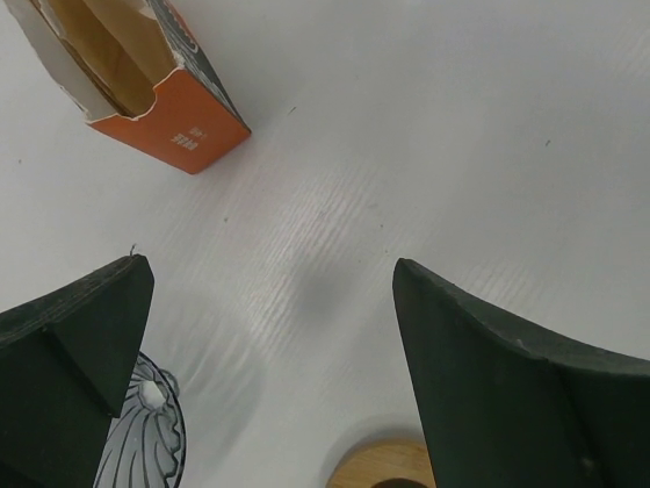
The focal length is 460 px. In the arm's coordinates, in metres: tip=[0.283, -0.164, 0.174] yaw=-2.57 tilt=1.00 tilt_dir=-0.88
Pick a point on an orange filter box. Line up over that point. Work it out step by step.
Orange filter box: pixel (183, 122)
Where the gripper would land: (321, 262)
Gap right in the image ≈ -0.064 m
Gap up in the image ≈ 0.072 m
Image right, in the arm's axes = (cos(yaw), sin(yaw)) = (cos(-2.57), sin(-2.57)) = (-0.841, -0.541)
Image up, in the arm's axes = (-sin(yaw), cos(yaw)) = (0.541, -0.841)
Move = gap right × image right + gap up × image up = -0.064 × (-0.841, -0.541) + 0.072 × (0.541, -0.841) = (0.093, -0.026) m
New position = tip + move = (0.283, -0.164) + (0.093, -0.026) = (0.376, -0.190) m
Length of the move = √(0.093² + (-0.026)²) = 0.097 m
Lined up before the move (within 0.02 m)? 0.097 ≥ 0.02, so no
